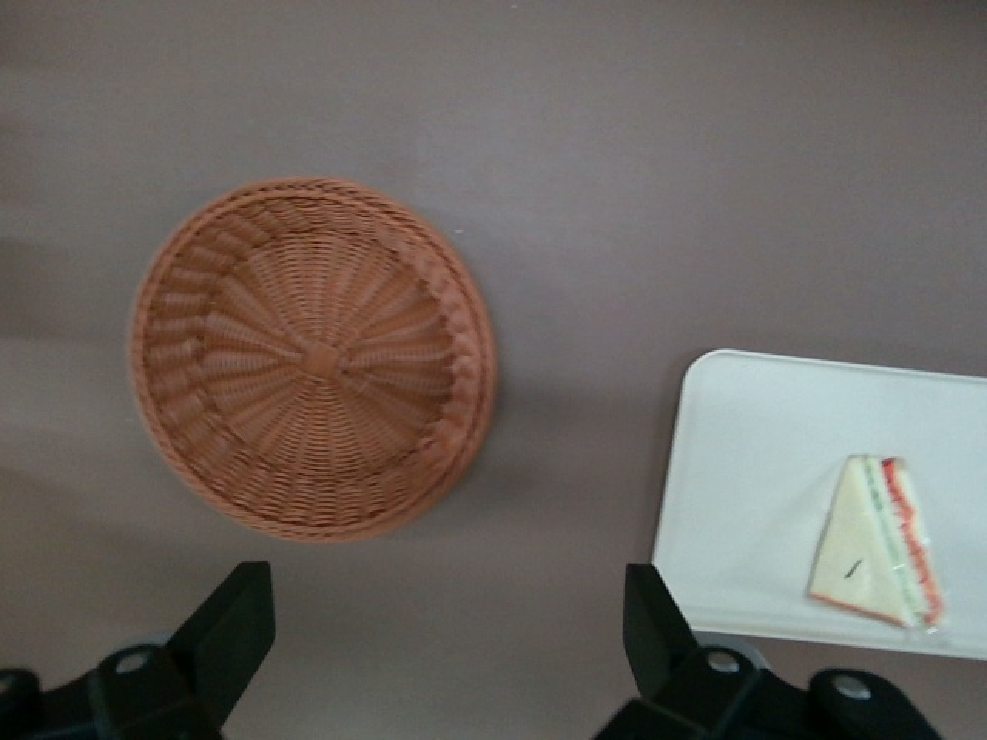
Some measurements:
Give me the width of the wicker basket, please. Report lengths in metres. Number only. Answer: 0.287
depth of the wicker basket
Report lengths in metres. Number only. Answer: 0.510
